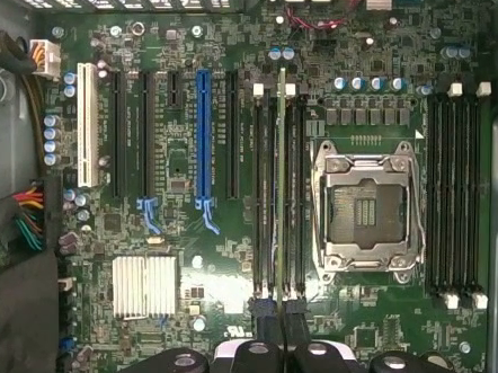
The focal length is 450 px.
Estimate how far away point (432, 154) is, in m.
0.32
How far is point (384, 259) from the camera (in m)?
0.32
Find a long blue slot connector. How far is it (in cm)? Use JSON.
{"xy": [203, 202], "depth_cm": 31.0}
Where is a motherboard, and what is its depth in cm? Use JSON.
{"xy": [248, 159], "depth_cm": 32.0}
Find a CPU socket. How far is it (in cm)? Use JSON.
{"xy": [365, 194], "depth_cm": 31.8}
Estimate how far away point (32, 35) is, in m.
0.31
